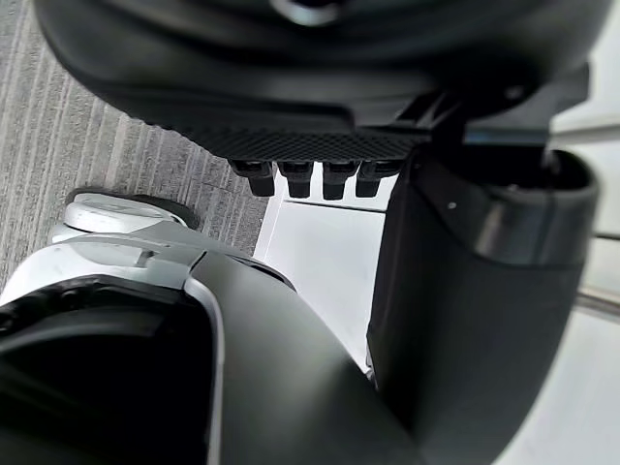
lens-to-surface at (591, 338) distance (cm) ... 12.8
nearest to cam (the surface at (146, 169)|the surface at (447, 218)) ... surface at (447, 218)
the surface at (65, 320) observed depth (cm) ... 6.3
the surface at (367, 385) distance to camera (cm) ... 6.2
